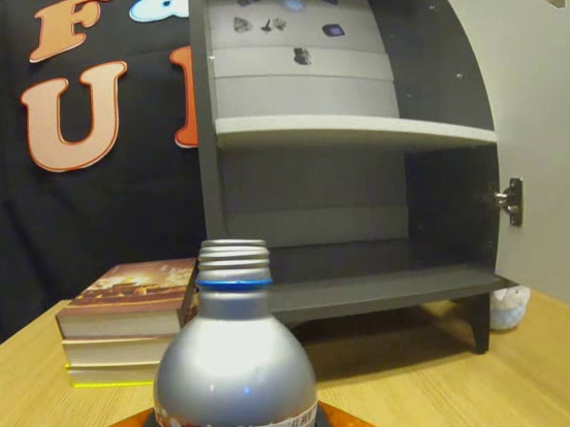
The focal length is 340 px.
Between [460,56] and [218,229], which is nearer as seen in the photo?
[218,229]

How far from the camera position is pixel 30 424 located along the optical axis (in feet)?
0.732

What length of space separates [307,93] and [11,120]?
81.4 centimetres

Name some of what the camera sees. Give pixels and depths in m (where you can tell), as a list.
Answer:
- silver bottle (235, 402): 0.084 m
- wooden table (503, 402)
- grey cabinet (338, 134)

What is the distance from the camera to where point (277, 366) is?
9.6cm

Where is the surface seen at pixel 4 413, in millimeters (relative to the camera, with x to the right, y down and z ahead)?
(-353, 278, 228)

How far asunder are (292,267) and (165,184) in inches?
17.56

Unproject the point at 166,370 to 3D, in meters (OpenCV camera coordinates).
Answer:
(-0.039, 0.061, 0.095)

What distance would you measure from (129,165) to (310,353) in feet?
2.065

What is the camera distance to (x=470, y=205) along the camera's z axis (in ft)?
1.427

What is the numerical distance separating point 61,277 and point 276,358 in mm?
889

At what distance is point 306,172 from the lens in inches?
23.51

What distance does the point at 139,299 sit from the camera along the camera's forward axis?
15.46 inches

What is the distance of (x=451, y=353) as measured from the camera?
0.414 metres

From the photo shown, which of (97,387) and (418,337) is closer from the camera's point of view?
(97,387)

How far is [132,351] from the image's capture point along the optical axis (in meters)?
0.360

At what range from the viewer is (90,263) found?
2.444ft

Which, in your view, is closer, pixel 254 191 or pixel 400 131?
pixel 400 131
